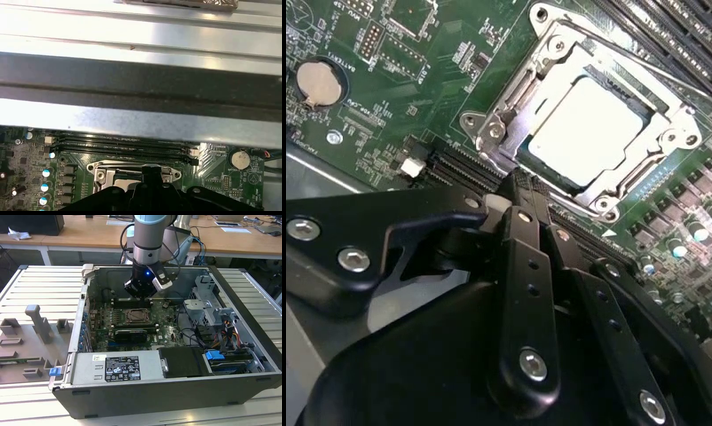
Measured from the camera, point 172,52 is 9 in away.
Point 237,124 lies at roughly 2 in from the camera.
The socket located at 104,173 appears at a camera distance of 7 in.
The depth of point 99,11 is 9 in.
